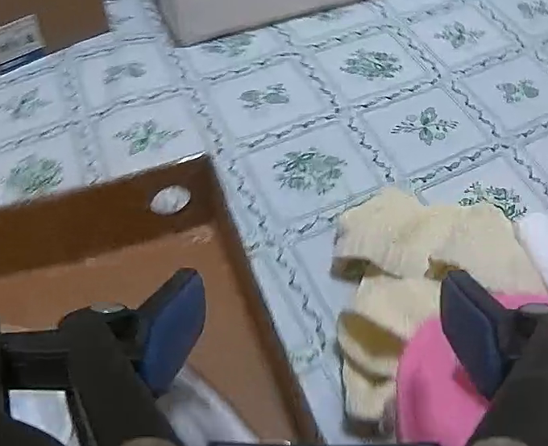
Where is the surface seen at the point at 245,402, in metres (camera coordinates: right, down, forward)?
(-0.017, 0.103, 0.333)

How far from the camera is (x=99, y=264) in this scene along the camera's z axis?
1.289 ft

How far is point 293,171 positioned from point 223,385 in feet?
0.561

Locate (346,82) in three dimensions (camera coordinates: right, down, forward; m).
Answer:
(0.060, -0.118, 0.495)

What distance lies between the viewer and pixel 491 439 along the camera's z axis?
65mm

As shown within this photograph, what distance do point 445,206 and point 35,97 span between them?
35.8cm

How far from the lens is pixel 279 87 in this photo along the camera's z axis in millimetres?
495

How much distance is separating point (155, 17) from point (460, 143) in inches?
12.67

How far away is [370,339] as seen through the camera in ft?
1.085

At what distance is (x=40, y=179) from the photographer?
44.4cm

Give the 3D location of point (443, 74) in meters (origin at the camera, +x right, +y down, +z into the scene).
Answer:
(0.147, -0.127, 0.495)

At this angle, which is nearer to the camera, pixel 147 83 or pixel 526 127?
pixel 526 127

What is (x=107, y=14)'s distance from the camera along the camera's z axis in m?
0.543

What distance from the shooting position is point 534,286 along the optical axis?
0.320 meters

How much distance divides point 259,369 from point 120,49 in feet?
1.108

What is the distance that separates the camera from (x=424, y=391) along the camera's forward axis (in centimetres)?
20.5

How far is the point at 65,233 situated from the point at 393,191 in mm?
221

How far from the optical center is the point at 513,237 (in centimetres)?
34.6

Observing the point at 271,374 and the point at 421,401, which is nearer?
the point at 421,401

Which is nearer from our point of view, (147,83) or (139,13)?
(147,83)

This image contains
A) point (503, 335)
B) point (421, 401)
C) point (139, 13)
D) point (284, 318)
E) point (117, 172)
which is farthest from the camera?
point (139, 13)

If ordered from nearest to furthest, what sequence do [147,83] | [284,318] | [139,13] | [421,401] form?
1. [421,401]
2. [284,318]
3. [147,83]
4. [139,13]

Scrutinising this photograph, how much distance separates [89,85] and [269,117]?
0.551 feet
